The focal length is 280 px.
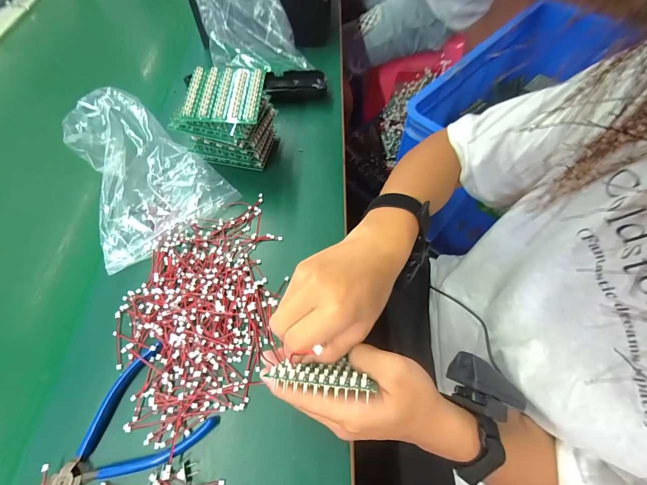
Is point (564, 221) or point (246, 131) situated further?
point (246, 131)

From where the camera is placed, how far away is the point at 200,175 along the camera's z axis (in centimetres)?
40.1

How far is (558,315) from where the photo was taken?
28.0cm

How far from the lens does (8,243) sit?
525 mm

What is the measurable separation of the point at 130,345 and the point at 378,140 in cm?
81.9

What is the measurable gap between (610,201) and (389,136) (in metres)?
0.64

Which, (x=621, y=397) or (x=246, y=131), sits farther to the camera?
(x=246, y=131)

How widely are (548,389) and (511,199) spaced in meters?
0.20

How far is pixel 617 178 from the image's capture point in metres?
0.23

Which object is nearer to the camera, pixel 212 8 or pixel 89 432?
pixel 89 432

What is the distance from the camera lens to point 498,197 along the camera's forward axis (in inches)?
12.94

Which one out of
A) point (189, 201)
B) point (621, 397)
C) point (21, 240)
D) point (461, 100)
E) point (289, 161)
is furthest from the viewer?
point (461, 100)

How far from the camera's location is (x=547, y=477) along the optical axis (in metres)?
0.26

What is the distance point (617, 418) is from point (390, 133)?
74.2cm

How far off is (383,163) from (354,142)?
0.12 metres

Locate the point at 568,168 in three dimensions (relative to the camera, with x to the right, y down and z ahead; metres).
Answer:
(0.219, -0.066, 0.256)

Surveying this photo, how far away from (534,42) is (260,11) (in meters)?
0.72

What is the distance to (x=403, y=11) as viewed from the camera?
92.6 cm

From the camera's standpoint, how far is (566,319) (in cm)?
27.2

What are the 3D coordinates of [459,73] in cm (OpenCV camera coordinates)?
(29.0, -36.0, 60.9)

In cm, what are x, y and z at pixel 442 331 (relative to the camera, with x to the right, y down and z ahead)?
(18.1, 13.6, 43.4)

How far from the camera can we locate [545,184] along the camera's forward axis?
27.7 cm

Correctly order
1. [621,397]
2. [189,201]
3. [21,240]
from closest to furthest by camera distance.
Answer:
[621,397] < [189,201] < [21,240]
